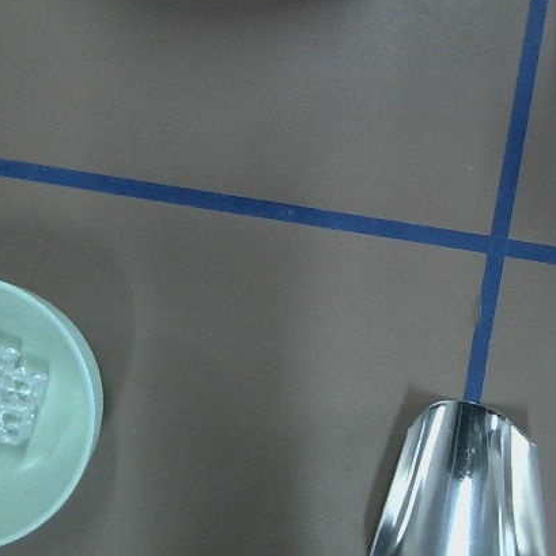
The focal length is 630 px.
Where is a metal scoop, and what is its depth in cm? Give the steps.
Location: (461, 526)
Endpoints: (389, 494), (540, 494)
Apparent size = 540 - 389 = 151 px
Actual size ~ 8.2 cm
Depth = focal length * actual size / apparent size = 630 * 8.2 / 151 = 34.2 cm
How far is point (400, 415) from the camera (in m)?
0.36
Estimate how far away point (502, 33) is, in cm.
35.6
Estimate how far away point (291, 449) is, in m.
0.36
